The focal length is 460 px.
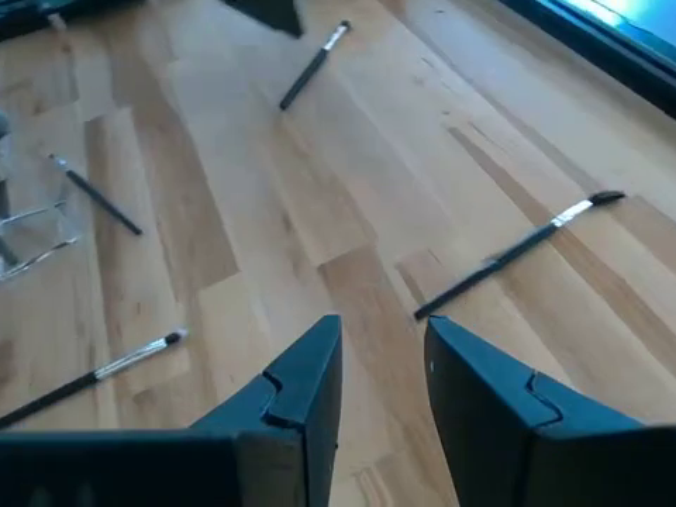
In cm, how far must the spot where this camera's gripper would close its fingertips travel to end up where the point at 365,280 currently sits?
16.7

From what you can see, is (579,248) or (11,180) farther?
(11,180)

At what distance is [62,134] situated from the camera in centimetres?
40.7

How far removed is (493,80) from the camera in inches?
14.52

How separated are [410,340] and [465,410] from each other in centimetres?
17.3

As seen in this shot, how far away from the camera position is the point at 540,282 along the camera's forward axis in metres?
0.258

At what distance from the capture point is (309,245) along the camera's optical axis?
0.975 feet

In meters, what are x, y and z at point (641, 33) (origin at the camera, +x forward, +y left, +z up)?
(0.355, -0.242, 0.176)

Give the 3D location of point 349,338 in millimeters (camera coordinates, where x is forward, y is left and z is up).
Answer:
(255, -7, -47)

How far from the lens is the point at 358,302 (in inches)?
10.53

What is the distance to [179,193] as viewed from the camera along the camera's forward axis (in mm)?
342

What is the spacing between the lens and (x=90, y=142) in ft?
1.295

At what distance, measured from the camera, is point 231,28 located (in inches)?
18.73

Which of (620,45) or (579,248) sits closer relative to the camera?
(579,248)

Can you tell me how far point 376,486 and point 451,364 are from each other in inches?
6.00

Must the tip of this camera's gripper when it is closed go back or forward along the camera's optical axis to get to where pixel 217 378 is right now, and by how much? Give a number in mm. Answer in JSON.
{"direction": "forward", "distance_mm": 143}

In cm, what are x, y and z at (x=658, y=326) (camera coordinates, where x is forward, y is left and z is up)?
(23.4, -16.9, -3.8)

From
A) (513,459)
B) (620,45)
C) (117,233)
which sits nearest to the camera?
(513,459)

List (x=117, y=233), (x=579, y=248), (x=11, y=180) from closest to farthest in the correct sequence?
(x=579, y=248), (x=117, y=233), (x=11, y=180)

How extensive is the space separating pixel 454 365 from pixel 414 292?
0.185 m

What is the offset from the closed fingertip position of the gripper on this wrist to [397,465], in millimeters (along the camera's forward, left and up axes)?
(105, -15, -82)

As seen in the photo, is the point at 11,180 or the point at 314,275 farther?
the point at 11,180

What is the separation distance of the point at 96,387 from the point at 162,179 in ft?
0.538

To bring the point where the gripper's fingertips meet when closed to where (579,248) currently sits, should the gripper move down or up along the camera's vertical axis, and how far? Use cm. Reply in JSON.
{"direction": "up", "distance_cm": 2.2}

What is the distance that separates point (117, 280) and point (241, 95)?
198mm

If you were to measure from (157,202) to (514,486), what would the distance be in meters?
0.328

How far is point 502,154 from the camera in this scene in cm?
32.0
